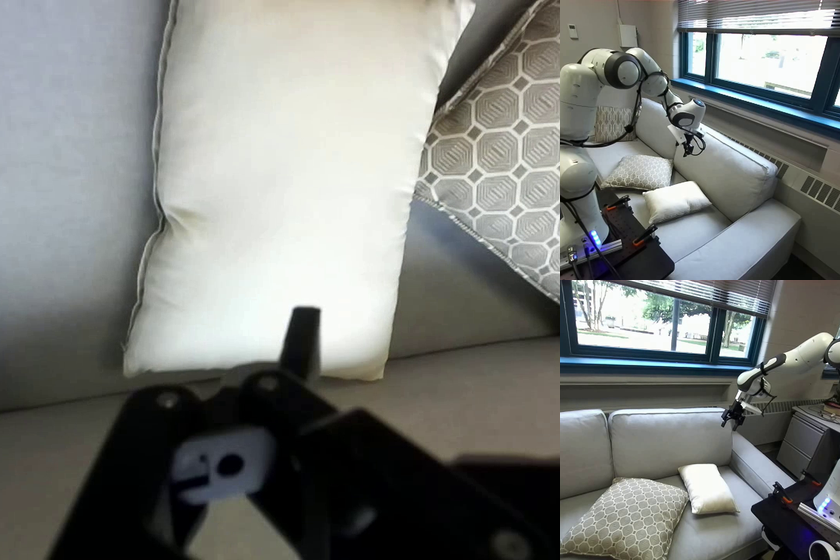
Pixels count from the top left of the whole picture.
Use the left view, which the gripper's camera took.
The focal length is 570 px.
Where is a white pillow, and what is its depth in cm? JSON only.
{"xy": [288, 179], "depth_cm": 50.7}
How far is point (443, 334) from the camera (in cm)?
75.5
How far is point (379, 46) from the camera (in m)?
0.490
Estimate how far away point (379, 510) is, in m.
0.080
